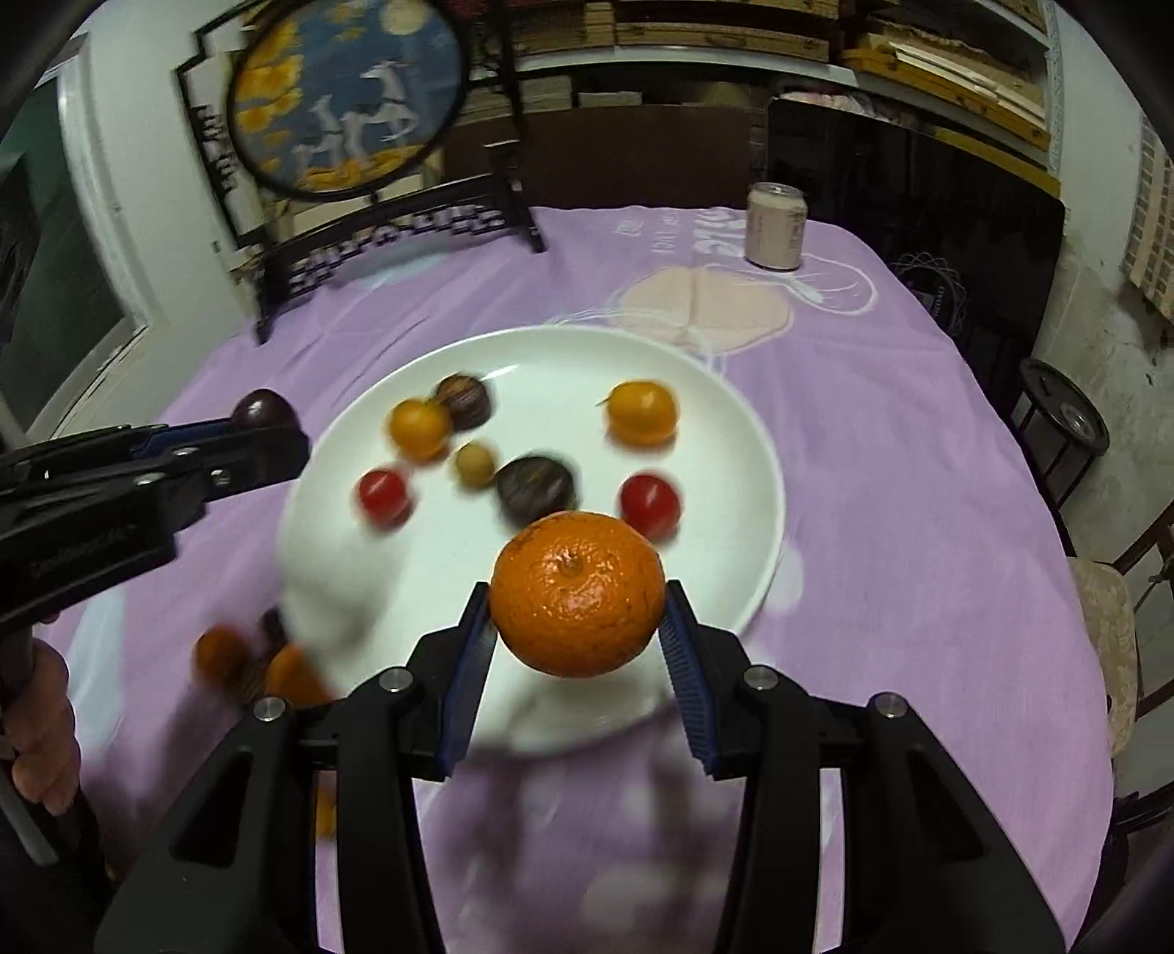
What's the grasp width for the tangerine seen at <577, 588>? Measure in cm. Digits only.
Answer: 4.3
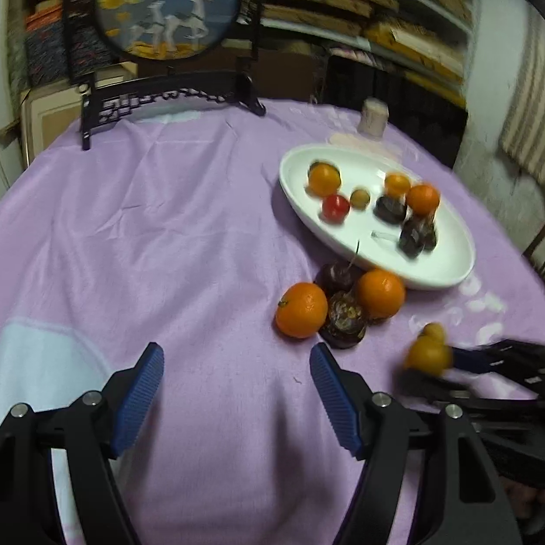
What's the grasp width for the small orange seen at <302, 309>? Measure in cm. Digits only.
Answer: 3.3
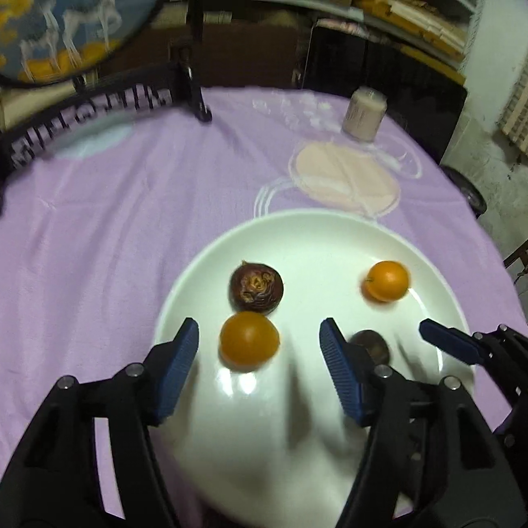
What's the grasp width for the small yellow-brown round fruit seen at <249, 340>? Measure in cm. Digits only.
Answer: 3.7
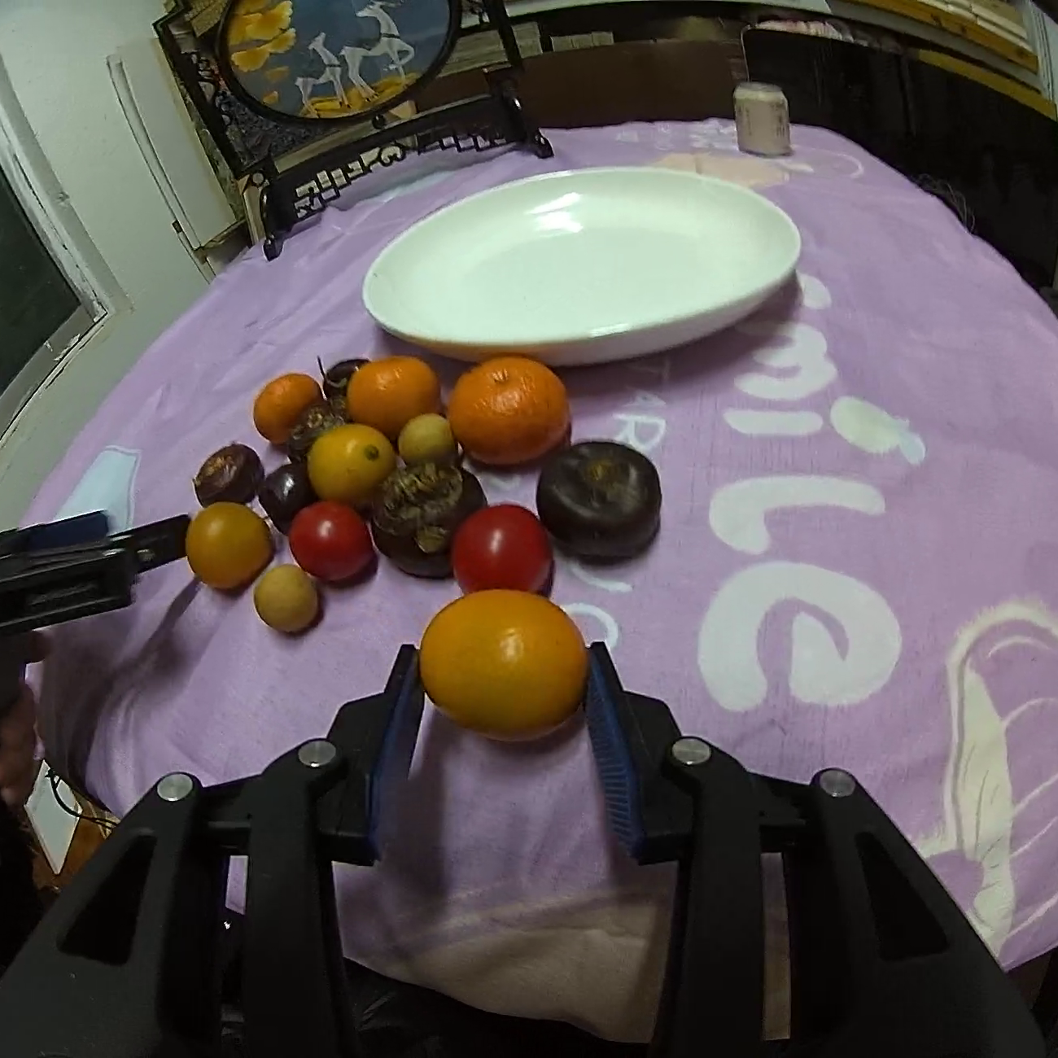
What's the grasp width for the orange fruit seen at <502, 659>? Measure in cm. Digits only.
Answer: 3.7
